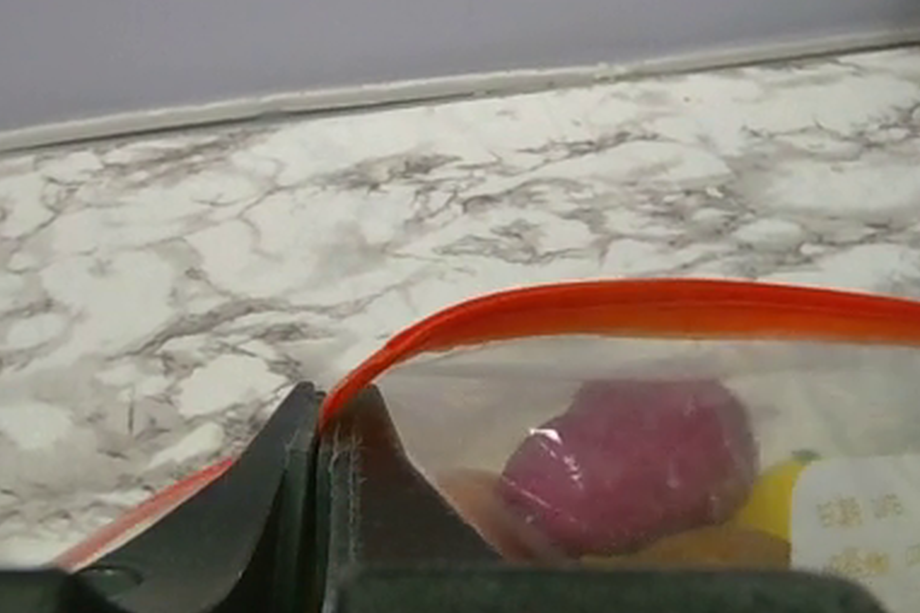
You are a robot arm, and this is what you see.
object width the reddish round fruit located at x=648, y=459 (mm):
31
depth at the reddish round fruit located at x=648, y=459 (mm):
183
